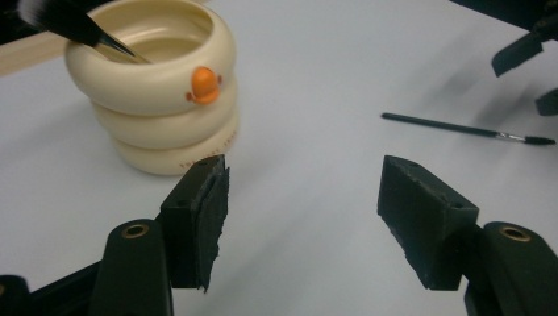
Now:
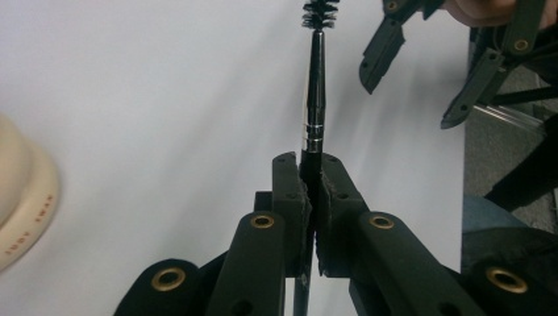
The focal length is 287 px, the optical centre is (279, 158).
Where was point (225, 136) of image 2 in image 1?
[363, 133]
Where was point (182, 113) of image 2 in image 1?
[330, 108]
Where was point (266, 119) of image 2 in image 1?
[401, 129]
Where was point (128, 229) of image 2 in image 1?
[275, 178]
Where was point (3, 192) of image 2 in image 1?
[224, 112]
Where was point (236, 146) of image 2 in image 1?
[371, 143]
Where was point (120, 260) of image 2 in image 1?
[265, 197]
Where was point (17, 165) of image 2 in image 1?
[234, 98]
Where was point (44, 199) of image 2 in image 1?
[231, 133]
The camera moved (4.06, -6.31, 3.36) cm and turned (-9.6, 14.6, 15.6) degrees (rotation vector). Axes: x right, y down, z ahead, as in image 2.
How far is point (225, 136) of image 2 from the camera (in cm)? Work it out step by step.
In image 1: (363, 133)
Lens distortion: small
Corrected for the turn = (363, 133) rotated by (9.6, -14.6, -15.6) degrees = (274, 74)
Shift in y = 74 - 136 = -62 px
Pixels from centre = 74 - 158 = -84 px
Depth = (focal length · move down - pixels from centre · move ahead) / shift = (287 · (-6.31) - (-84) · 3.36) / (-62) = (-1810.97 - (-282.24)) / (-62) = -1528.73 / (-62) = 24.7 cm
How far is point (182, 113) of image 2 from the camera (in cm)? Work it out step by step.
In image 1: (330, 108)
Lens distortion: small
Corrected for the turn = (330, 108) rotated by (9.6, -14.6, -15.6) degrees = (235, 55)
Shift in y = 55 - 113 = -58 px
Pixels from centre = 55 - 158 = -103 px
Depth = (focal length · move down - pixels from centre · move ahead) / shift = (287 · (-6.31) - (-103) · 3.36) / (-58) = (-1810.97 - (-346.08)) / (-58) = -1464.89 / (-58) = 25.3 cm
